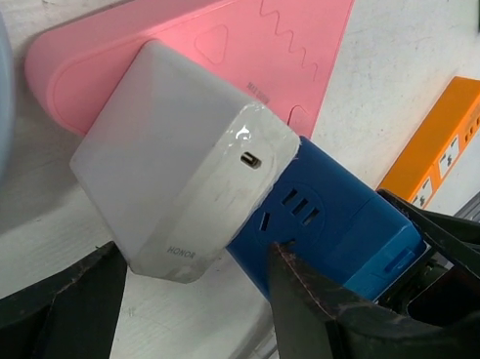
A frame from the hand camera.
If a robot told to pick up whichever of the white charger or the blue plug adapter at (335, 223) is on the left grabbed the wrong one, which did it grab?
The blue plug adapter

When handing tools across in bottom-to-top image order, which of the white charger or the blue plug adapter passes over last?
The white charger

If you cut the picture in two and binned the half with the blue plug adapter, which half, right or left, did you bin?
Right

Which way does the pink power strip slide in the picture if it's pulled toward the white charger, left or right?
Left

